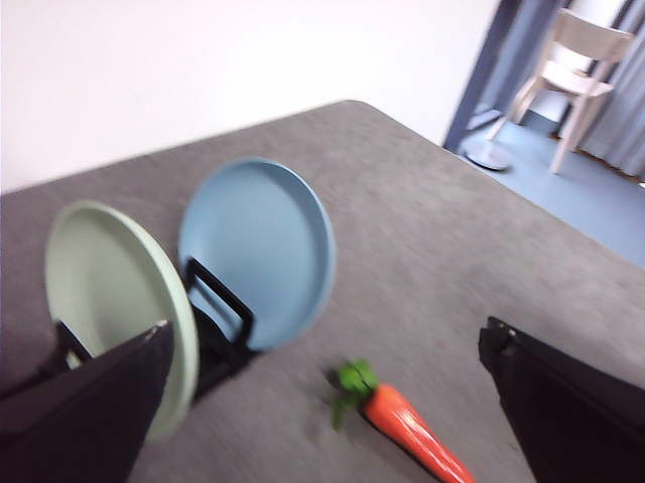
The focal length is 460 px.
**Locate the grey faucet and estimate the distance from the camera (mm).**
No grey faucet in view, so I can't say.

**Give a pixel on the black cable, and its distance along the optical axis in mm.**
I don't see a black cable.

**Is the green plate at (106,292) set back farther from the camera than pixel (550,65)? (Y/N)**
N

